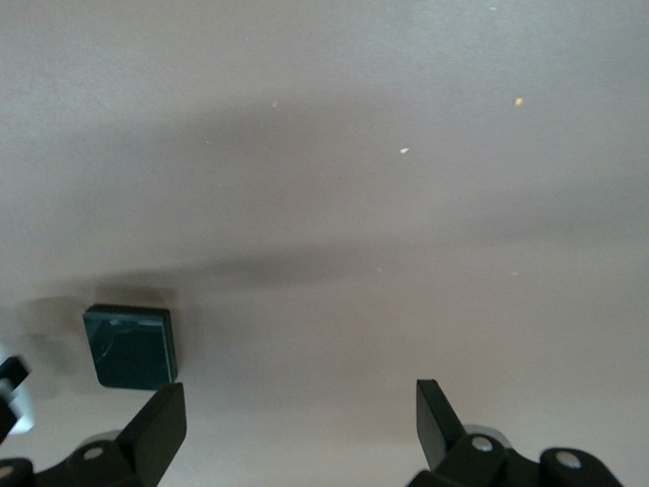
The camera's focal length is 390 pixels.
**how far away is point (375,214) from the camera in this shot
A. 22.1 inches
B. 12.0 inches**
B

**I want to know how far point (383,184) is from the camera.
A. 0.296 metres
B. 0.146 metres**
A

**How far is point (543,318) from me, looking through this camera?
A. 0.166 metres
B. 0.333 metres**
B

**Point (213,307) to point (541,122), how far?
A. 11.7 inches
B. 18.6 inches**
A

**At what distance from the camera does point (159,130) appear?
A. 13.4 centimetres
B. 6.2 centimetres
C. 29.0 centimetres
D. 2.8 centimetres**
C

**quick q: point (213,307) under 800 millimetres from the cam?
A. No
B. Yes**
B

